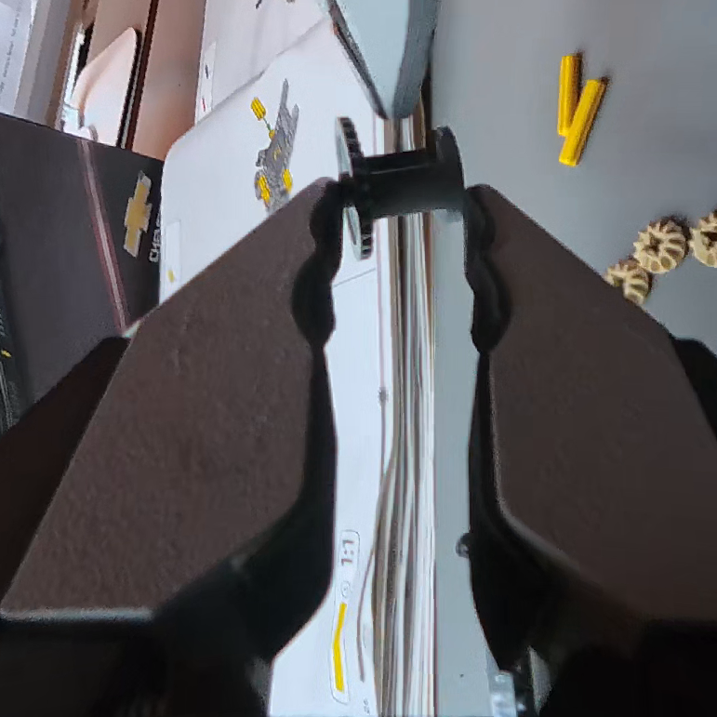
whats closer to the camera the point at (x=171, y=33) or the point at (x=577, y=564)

The point at (x=577, y=564)

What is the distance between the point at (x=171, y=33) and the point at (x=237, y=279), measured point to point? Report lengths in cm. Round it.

~45 cm

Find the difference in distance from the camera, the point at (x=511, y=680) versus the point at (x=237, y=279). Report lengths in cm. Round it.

~8 cm

